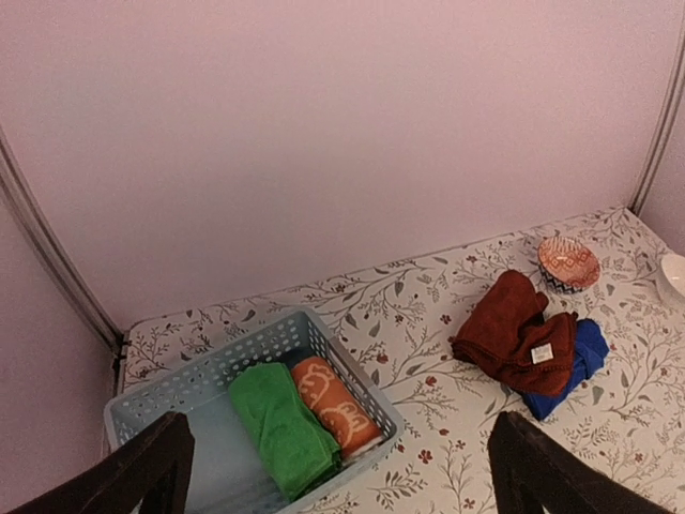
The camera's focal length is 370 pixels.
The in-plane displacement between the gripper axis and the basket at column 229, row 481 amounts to 5.2 inches left and 12.4 inches down.
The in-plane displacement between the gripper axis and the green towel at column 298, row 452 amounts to 1.7 inches left and 9.4 inches down.
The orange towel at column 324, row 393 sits 12.3 inches from the gripper's fingertips.
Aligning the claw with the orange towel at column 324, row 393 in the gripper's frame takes 0.7 inches left and 8.7 inches down.
